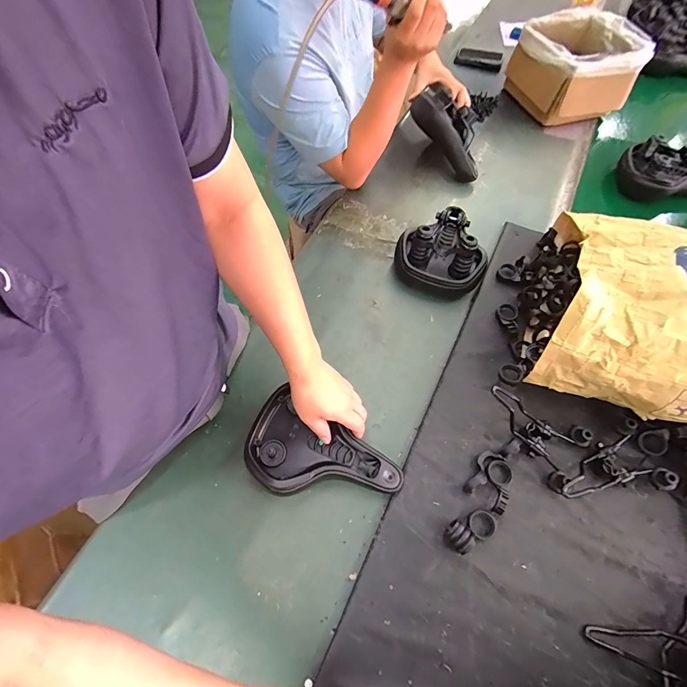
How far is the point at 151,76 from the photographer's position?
21.0 centimetres

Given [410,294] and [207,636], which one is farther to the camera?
[410,294]

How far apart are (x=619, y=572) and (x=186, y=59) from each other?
78.8cm

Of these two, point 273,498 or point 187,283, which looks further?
point 273,498

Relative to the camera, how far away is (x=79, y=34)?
17.0cm

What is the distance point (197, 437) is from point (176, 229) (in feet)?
1.44

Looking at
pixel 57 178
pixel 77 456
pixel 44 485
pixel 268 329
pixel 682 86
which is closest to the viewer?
pixel 57 178

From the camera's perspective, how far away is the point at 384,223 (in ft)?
2.93

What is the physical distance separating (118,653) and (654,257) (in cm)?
83.9

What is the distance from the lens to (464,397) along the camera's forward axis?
0.66 m

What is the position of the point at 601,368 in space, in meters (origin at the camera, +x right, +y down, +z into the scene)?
(0.393, 0.038, 0.543)

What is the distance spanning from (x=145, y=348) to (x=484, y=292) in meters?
0.70

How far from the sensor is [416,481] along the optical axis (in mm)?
590

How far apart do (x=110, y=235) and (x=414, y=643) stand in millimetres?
602

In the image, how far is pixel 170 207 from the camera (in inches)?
11.02

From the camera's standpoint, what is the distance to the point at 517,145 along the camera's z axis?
3.516 ft

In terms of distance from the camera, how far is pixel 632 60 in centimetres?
95.2

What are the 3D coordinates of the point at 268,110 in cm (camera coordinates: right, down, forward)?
(-17.3, -53.5, 82.1)

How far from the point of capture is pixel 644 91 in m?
1.36

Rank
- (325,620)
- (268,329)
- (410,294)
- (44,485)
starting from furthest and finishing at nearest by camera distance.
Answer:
(410,294) > (325,620) > (268,329) > (44,485)

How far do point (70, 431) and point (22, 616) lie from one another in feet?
0.42

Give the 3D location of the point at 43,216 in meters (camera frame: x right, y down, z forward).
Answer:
(-0.170, -0.072, 0.202)

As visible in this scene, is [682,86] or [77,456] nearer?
[77,456]
